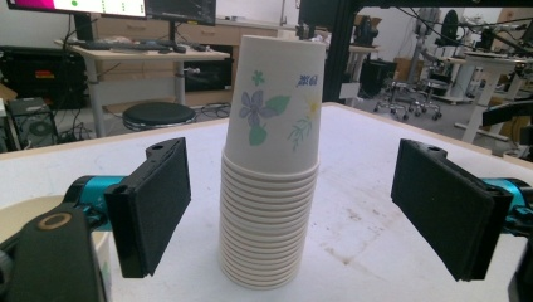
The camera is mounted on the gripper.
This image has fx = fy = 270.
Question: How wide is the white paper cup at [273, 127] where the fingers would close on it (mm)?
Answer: 56 mm

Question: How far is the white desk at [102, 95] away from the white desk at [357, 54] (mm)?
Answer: 2279 mm

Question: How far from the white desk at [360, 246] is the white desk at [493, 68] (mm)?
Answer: 1575 mm

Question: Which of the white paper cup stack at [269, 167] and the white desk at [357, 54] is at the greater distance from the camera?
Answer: The white desk

